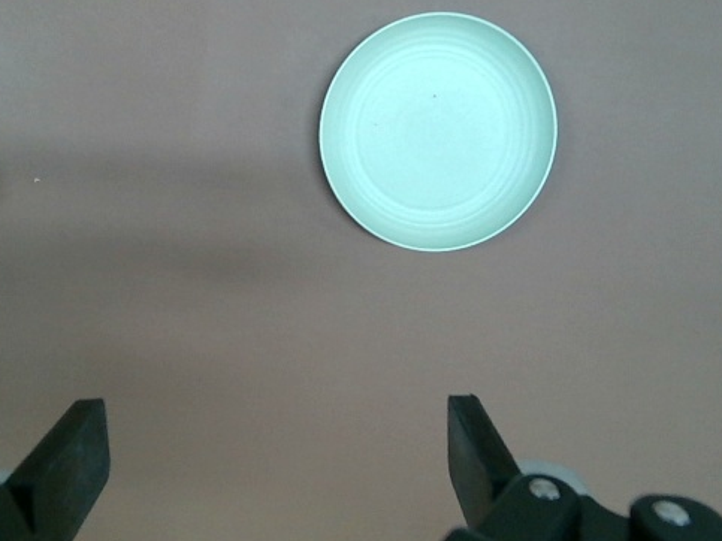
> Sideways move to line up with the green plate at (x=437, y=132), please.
right by 13.2 centimetres
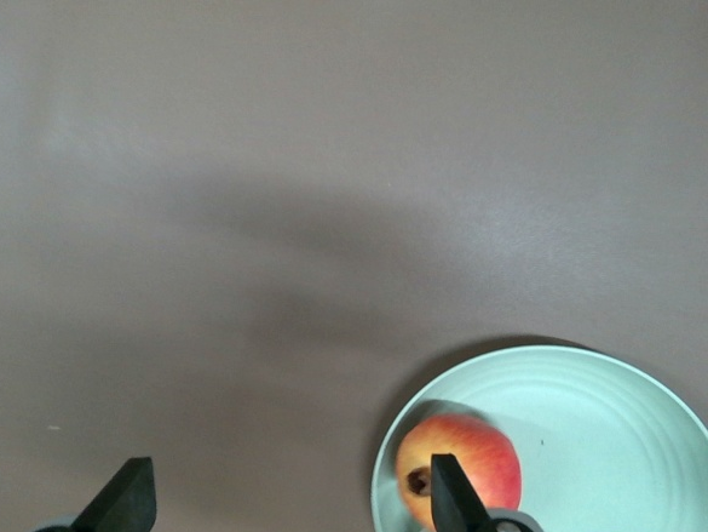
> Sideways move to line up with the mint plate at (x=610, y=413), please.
right by 20.7 centimetres
